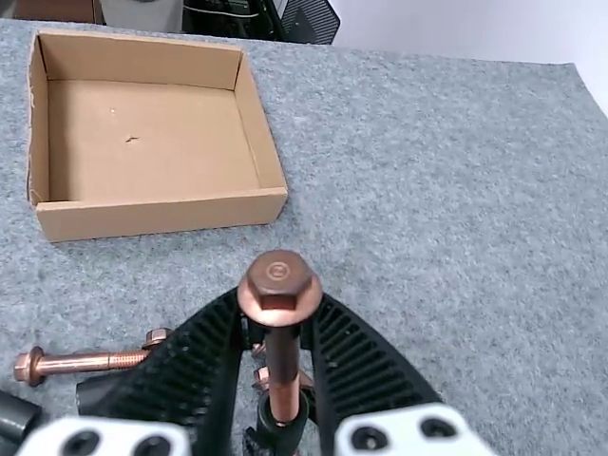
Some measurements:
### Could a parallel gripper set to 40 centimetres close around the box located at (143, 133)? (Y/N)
Y

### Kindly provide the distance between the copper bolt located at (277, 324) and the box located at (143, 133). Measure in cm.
29.3

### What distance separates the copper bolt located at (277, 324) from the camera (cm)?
11.3

